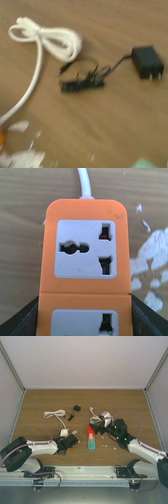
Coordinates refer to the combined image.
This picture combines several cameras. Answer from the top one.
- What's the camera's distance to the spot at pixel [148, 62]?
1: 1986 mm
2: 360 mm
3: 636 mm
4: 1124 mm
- 2
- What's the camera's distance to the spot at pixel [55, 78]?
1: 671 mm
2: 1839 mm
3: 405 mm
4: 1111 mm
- 3
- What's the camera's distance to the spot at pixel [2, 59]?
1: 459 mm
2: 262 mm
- 1
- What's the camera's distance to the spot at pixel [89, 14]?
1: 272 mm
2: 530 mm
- 2
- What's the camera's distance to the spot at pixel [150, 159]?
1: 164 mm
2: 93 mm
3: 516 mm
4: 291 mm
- 4
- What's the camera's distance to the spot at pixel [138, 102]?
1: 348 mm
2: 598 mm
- 1
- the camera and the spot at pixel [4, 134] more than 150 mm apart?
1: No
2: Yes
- 2
